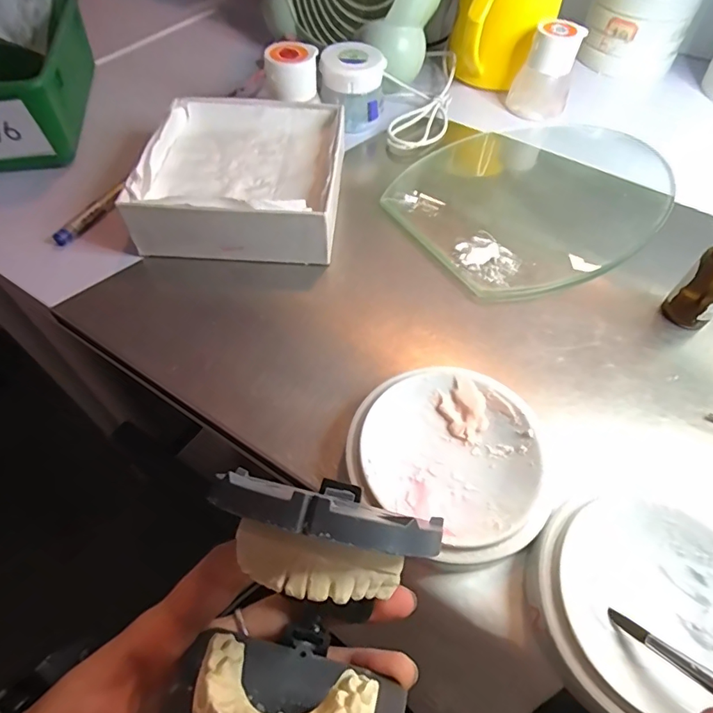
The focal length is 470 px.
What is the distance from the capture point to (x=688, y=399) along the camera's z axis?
0.252m

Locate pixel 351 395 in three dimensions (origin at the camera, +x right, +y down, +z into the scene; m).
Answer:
(-0.003, 0.020, 0.246)

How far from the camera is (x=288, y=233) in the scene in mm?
281

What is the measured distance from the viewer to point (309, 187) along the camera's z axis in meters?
0.305

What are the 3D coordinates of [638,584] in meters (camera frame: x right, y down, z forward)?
(0.114, 0.092, 0.189)

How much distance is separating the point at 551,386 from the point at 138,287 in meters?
0.251

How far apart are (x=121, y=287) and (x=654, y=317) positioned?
32.9 cm

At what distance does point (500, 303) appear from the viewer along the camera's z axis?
0.283 meters

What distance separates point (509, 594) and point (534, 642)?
0.74 inches

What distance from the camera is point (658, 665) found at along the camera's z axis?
0.175 metres

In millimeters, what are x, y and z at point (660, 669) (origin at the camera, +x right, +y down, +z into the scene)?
(113, 116, 174)

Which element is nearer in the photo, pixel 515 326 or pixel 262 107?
pixel 515 326

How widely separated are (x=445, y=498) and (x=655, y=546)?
88 millimetres

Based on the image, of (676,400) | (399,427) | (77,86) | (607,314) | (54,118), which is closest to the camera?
(399,427)

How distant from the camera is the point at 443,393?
229 millimetres

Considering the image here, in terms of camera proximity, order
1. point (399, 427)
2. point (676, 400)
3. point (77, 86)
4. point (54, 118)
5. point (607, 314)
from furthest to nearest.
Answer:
point (77, 86)
point (54, 118)
point (607, 314)
point (676, 400)
point (399, 427)

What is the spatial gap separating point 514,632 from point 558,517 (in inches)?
1.92

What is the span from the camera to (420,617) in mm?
207

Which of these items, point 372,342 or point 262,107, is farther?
point 262,107

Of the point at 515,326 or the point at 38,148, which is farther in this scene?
the point at 38,148

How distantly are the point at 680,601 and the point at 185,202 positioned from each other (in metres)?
0.306

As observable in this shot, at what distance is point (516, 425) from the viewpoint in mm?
218

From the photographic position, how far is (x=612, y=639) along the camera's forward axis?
0.175m
